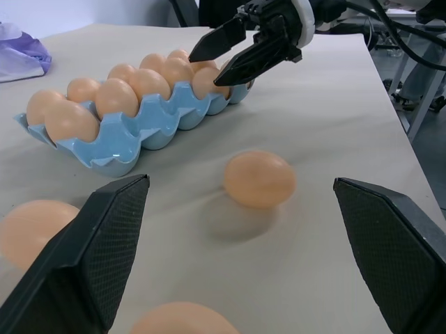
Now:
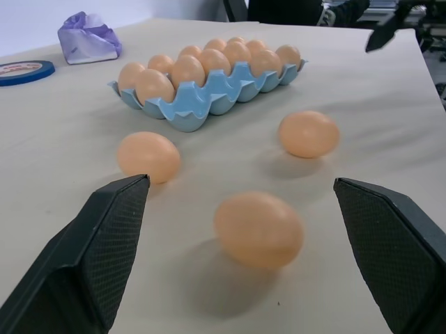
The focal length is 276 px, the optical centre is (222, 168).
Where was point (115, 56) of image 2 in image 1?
[41, 73]
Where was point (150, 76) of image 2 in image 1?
[64, 109]
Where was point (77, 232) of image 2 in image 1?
on the gripper
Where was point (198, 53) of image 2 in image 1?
[131, 74]
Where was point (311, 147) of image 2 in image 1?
[263, 196]
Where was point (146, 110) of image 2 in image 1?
[63, 152]
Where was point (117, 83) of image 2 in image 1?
[26, 116]
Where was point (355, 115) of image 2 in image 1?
[313, 142]
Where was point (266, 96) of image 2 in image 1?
[213, 119]
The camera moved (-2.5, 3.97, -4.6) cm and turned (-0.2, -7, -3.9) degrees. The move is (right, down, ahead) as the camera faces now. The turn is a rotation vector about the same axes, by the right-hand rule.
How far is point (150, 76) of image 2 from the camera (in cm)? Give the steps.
Match in image 1: (64, 109)
Lens distortion: small
With the camera's turn undone = (64, 109) rotated by (0.2, 7, 3.9) degrees = (110, 103)
Disparity in x = 110 − 150 = -40 px
Pixels from centre = 110 − 222 = -112 px
Depth = (focal length × move right − pixels from centre × move ahead) ÷ disparity = (276 × (-2.5) − (-112) × (-4.6)) ÷ (-40) = (-690 − 515.2) ÷ (-40) = -1205.2 ÷ (-40) = 30.1 cm
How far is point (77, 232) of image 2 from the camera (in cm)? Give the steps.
Match in image 1: it moves with the camera, so can't triangulate
Estimated depth ≈ 6.4 cm
